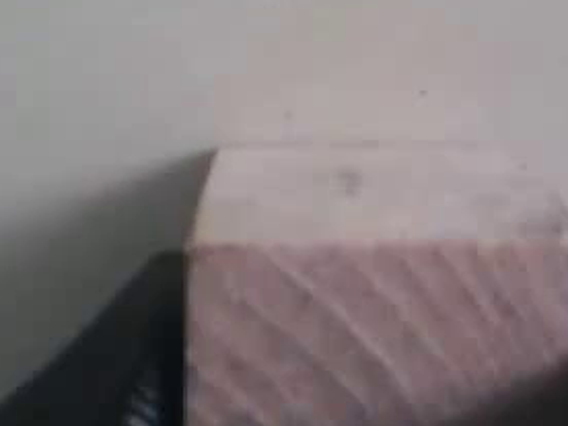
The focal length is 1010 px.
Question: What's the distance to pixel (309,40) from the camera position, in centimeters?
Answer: 13 centimeters.

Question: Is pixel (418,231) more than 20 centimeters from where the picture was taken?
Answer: No

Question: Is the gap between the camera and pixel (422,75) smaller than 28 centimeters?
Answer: Yes

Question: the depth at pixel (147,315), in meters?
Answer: Its depth is about 0.10 meters.

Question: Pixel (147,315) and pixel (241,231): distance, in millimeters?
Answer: roughly 12 millimeters

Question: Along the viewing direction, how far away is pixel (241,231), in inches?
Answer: Somewhere near 4 inches.

